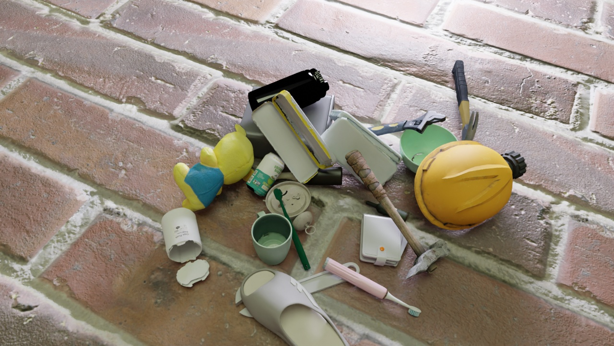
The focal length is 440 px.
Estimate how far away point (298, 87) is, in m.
1.045
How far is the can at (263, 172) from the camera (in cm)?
105.9
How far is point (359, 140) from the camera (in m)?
1.018
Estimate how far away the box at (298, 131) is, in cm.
101.8
